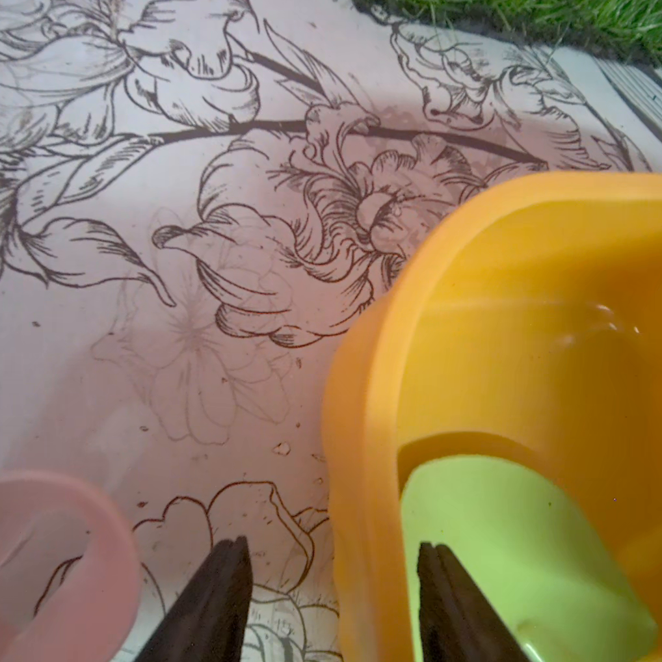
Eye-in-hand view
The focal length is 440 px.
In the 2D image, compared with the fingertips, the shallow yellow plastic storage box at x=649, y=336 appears higher.
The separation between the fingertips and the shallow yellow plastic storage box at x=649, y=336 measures 13.2 centimetres.
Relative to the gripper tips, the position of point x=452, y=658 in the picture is lower.
